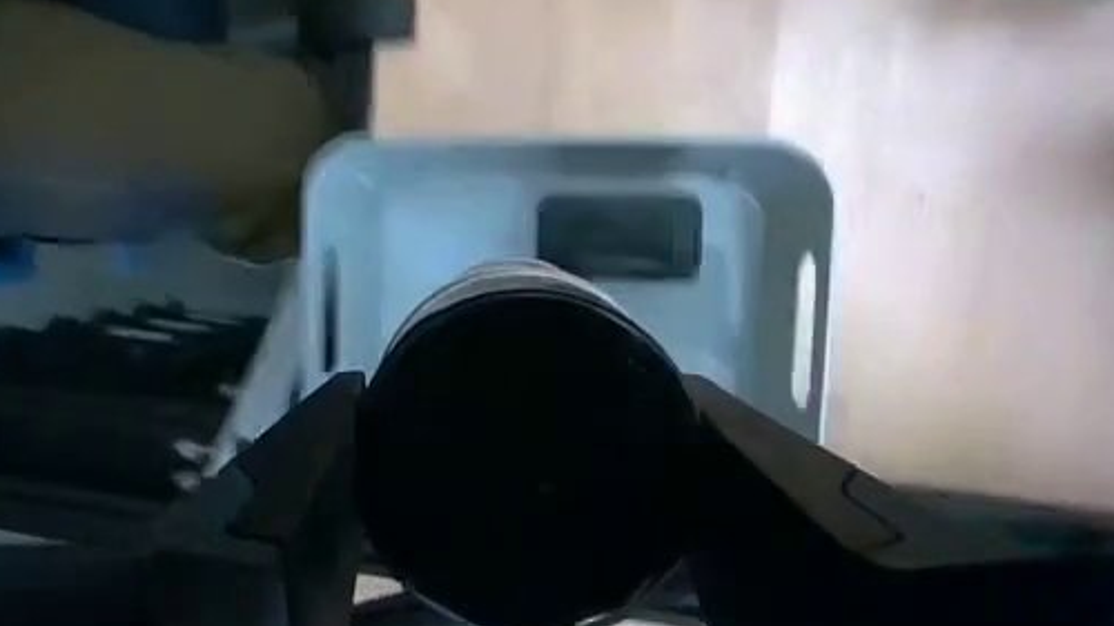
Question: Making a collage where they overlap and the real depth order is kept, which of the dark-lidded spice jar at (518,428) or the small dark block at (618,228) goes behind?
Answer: the small dark block

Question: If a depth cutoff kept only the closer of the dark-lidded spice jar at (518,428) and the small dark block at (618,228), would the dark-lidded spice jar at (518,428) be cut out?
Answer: no

